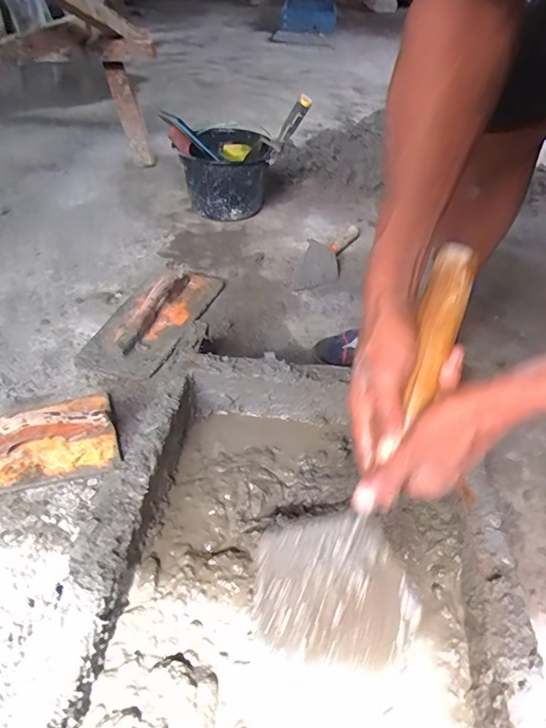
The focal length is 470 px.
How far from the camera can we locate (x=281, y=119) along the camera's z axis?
2.185 m

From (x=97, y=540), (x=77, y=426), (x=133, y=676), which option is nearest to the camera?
(x=133, y=676)

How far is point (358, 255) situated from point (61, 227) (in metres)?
0.767

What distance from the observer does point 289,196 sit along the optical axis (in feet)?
4.687

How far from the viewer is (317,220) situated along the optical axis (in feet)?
4.250

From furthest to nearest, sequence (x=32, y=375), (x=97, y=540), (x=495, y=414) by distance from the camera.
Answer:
(x=32, y=375) → (x=97, y=540) → (x=495, y=414)

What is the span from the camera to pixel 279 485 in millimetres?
635

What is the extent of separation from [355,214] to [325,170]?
0.960ft

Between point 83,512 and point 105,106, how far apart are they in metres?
1.809

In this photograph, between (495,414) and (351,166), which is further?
(351,166)

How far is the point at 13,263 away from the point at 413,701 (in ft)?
3.682

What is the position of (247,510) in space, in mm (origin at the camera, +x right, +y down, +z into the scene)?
(-32, 188, 605)

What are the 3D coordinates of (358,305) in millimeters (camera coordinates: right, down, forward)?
(179, -123, 993)

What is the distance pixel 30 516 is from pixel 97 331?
379 millimetres

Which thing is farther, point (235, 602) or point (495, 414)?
point (235, 602)

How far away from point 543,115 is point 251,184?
81.9 cm

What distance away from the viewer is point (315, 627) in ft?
1.212

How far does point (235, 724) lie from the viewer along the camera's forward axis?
1.405ft

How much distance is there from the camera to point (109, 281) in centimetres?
104.9

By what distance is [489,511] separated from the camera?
536mm

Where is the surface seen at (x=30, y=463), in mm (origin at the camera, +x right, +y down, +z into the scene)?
(-339, 139, 660)

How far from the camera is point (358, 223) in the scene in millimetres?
1280

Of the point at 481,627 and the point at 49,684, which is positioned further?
the point at 481,627
